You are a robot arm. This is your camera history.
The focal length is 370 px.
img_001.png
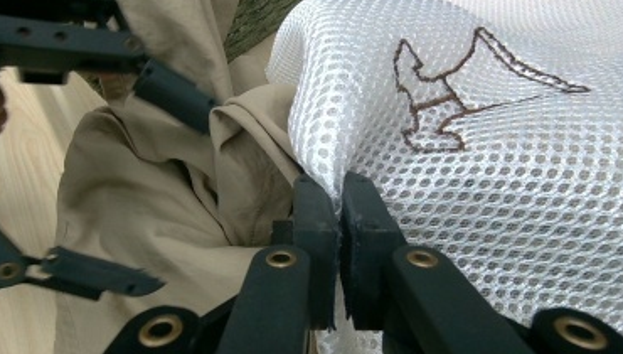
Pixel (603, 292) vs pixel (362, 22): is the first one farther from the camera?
No.
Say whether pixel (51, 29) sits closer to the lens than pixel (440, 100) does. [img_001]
Yes.
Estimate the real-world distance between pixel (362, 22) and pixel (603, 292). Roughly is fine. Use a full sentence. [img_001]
Pixel (362, 22) and pixel (603, 292) are 5 in apart.
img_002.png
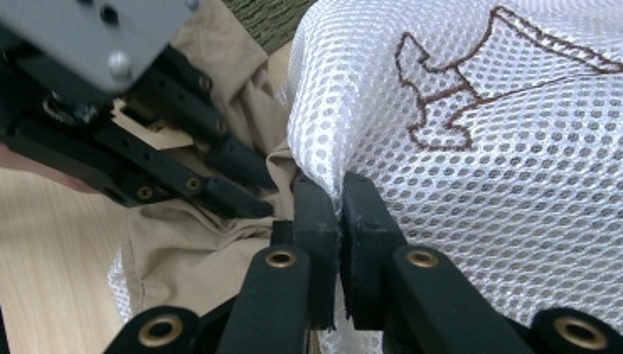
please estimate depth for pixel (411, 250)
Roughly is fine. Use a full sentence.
Looking through the camera, pixel (411, 250) is about 3 in away.
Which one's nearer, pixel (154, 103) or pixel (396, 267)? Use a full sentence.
Of pixel (154, 103) and pixel (396, 267), nearest the camera position is pixel (396, 267).
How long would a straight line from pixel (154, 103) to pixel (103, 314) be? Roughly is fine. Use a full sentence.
The distance separating pixel (154, 103) and pixel (103, 314) is roughly 6 in.
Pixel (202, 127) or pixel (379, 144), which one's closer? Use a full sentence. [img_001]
Between pixel (202, 127) and pixel (379, 144), the nearer to the camera turns out to be pixel (379, 144).
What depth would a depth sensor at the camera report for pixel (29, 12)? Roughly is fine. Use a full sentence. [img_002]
Pixel (29, 12) appears at a camera distance of 4 in.
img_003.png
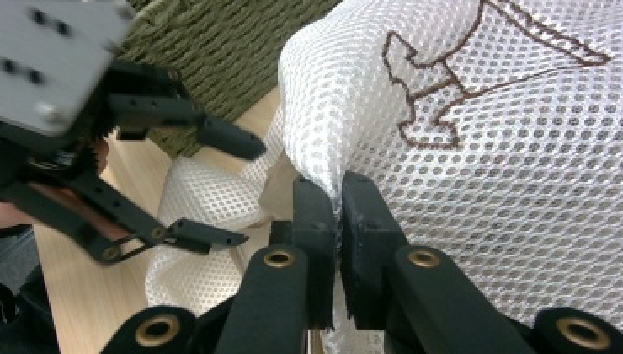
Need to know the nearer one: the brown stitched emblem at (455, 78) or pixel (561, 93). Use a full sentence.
Of the brown stitched emblem at (455, 78) and pixel (561, 93), the shallower in depth is pixel (561, 93).
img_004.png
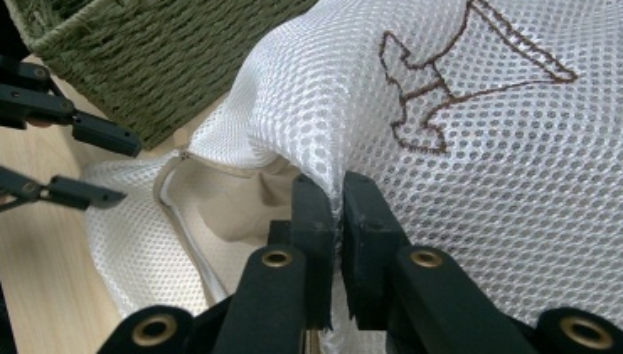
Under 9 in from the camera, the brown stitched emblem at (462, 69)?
Yes.
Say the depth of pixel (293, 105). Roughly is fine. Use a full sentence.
The estimated depth of pixel (293, 105) from the camera is 5 in.
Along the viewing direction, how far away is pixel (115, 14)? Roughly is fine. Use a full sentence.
Pixel (115, 14) sits 9 in from the camera.
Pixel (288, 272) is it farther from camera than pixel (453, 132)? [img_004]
No.
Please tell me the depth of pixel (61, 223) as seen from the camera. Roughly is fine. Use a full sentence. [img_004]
Pixel (61, 223) appears at a camera distance of 12 in.
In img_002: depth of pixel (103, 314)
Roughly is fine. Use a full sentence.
Measured from the camera, pixel (103, 314) is 9 in away.
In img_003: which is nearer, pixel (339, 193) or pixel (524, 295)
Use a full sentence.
Of pixel (339, 193) and pixel (524, 295), the lower depth value goes to pixel (339, 193).
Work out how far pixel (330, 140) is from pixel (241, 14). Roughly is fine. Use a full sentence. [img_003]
The 3D distance between pixel (330, 140) and pixel (241, 14) comes to 8 in.
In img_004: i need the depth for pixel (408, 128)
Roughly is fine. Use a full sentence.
The estimated depth of pixel (408, 128) from the camera is 6 in.
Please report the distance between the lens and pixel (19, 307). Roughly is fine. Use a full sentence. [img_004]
The distance between the lens and pixel (19, 307) is 10 in.
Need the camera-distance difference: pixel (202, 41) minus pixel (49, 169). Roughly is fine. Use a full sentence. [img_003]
The offset in depth of pixel (202, 41) relative to pixel (49, 169) is 4 in.
